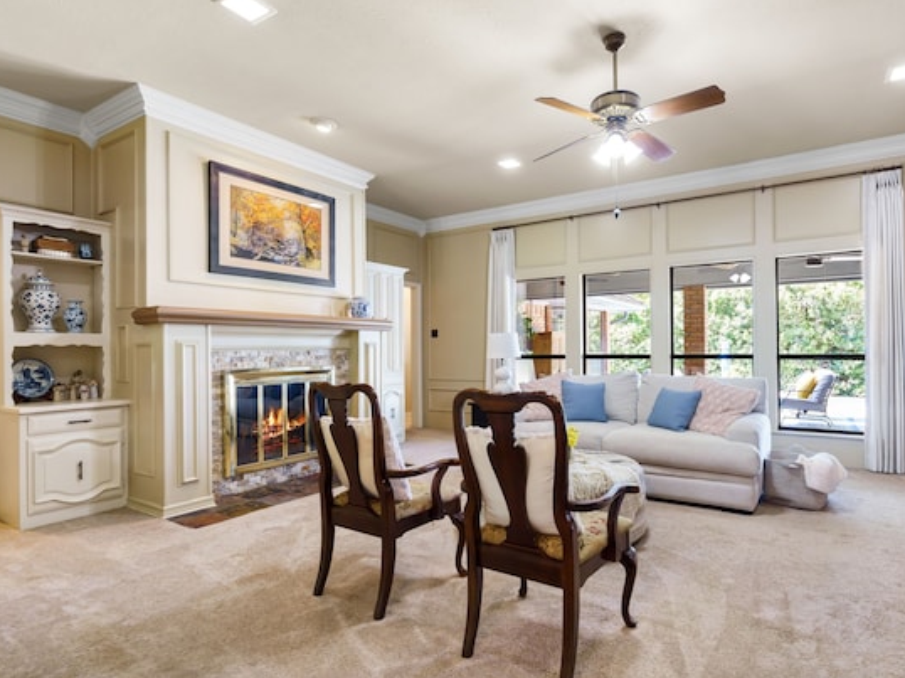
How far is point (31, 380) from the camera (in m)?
3.71
